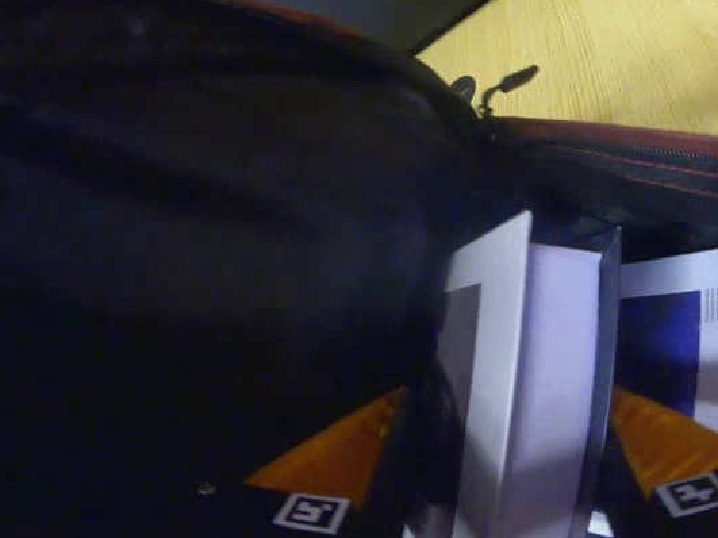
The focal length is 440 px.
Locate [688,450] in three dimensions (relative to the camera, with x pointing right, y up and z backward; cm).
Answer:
(7.2, -5.5, -7.4)

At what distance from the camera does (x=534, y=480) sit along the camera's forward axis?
0.301ft

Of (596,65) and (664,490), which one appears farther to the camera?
(596,65)

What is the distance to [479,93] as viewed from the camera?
1.287 feet

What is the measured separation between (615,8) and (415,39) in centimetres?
28.4

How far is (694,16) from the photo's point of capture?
0.184 meters

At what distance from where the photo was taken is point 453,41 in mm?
444

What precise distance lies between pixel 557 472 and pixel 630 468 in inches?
0.84

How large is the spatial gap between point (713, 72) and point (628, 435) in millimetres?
256

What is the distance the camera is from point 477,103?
0.392m

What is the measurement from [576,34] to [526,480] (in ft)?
1.215

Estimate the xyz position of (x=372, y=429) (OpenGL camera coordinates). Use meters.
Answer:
(0.001, -0.054, -0.122)

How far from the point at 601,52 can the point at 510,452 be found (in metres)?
0.329

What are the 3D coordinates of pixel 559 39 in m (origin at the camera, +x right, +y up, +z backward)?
(0.166, 0.226, -0.301)

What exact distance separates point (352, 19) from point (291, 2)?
0.263 ft

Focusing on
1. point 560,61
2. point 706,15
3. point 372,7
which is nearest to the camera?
point 706,15

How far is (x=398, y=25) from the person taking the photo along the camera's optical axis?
445 millimetres

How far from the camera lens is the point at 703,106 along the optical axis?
186 millimetres

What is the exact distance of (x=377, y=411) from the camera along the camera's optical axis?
0.134 m

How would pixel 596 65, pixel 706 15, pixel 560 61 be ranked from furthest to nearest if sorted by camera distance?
pixel 560 61
pixel 596 65
pixel 706 15

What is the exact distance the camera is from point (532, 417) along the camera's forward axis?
0.315 ft

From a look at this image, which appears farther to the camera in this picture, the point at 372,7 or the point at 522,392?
the point at 372,7
